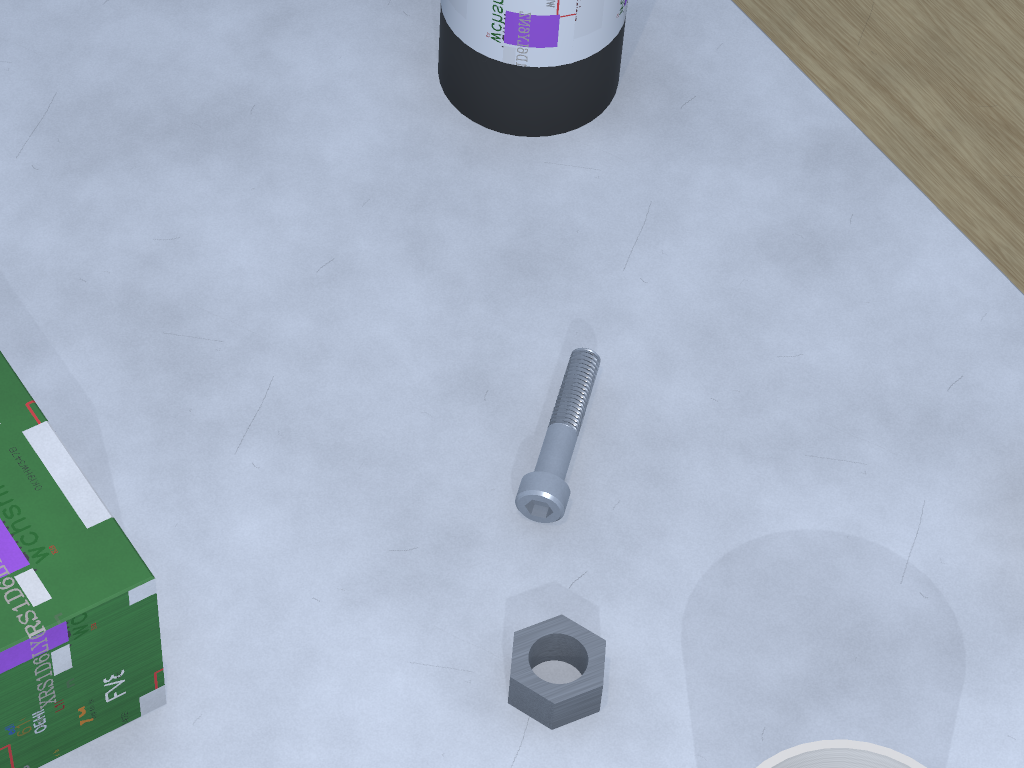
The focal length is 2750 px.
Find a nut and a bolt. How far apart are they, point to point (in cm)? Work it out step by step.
Nut: at (557, 647), depth ~ 96.1 cm
Bolt: at (559, 442), depth ~ 101.0 cm
Offset in the image plane ~ 7.1 cm
Depth offset = 101.0 - 96.1 = 4.9 cm
Total distance = sqrt(offset in the image plane**2 + depth offset**2) = sqrt(7.1**2 + 4.9**2) = 8.6 cm
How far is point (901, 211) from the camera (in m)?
1.112
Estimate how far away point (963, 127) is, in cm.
247.1
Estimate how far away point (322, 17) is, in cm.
116.7
